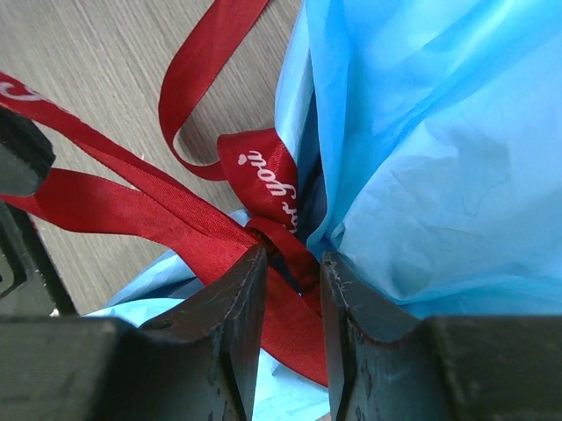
> Depth of the spot at pixel 6,24 from the viewer (cm)?
27.1
> Depth reading at the spot at pixel 85,119 (cm)?
25.4
> Which is nearer to us in this shot, the spot at pixel 44,328 or the spot at pixel 134,85?
spot at pixel 44,328
> Depth of the spot at pixel 314,281 from the viewer (cm)?
14.6
> Find the depth of the spot at pixel 306,113. Measure in cm.
13.6
> Can you tell how far the spot at pixel 528,181 is from the camera (cm)?
8.8
> In three-dimensional space, how far apart are the spot at pixel 6,24 and the spot at pixel 134,85 (cm)?
11.8
